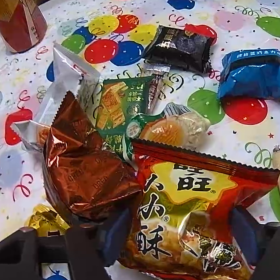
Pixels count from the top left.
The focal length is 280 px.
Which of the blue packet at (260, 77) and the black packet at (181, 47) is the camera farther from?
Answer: black packet
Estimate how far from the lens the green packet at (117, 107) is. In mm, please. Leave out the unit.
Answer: 242
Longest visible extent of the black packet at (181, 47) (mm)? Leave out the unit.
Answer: 64
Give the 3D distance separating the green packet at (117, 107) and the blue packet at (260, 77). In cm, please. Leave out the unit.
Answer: 13.1
